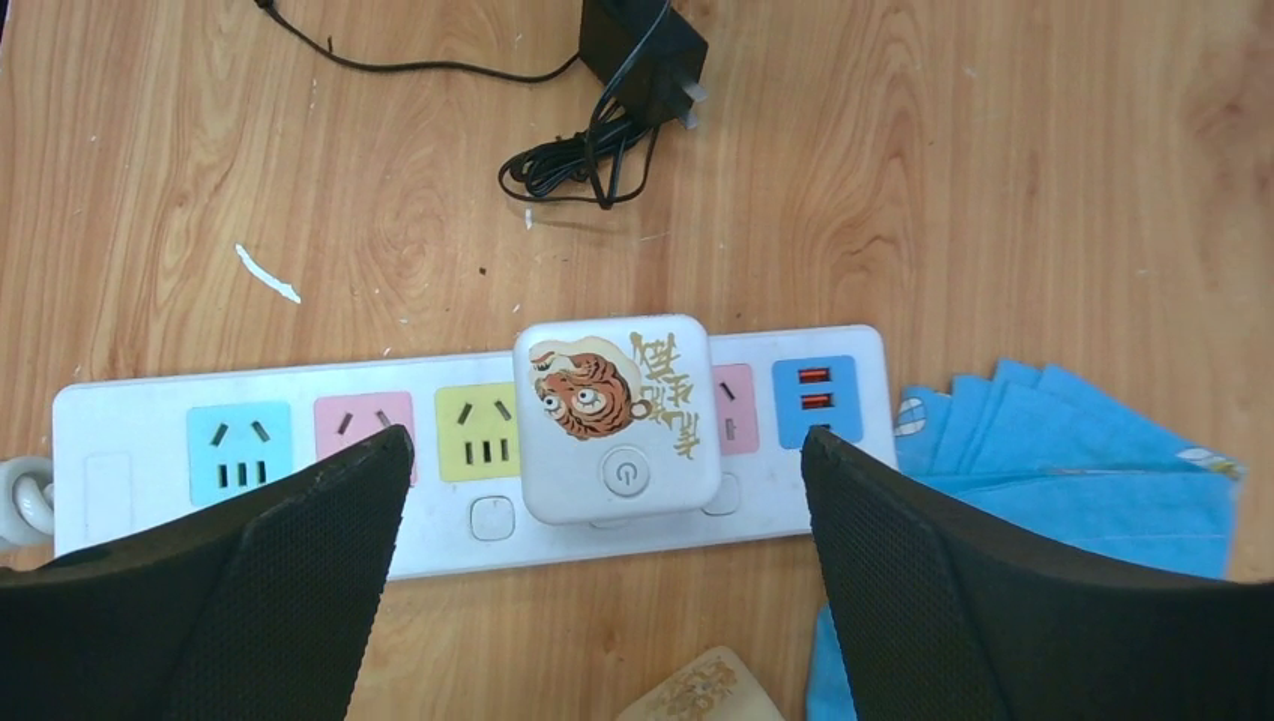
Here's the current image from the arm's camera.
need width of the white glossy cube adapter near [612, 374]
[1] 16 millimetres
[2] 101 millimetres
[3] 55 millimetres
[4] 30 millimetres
[3]

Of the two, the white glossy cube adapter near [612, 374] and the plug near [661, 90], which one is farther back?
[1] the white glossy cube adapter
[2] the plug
[2]

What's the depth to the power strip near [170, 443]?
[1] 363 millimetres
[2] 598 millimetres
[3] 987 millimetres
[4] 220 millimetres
[4]

